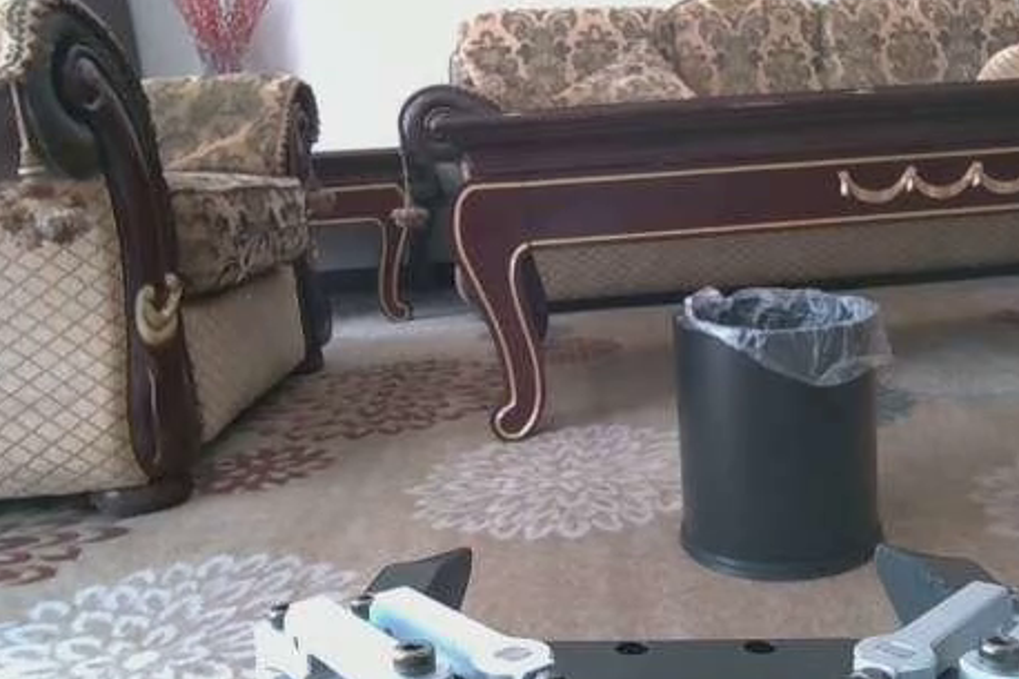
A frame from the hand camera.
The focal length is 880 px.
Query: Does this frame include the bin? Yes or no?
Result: yes
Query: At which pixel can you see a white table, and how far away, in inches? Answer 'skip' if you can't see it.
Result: skip
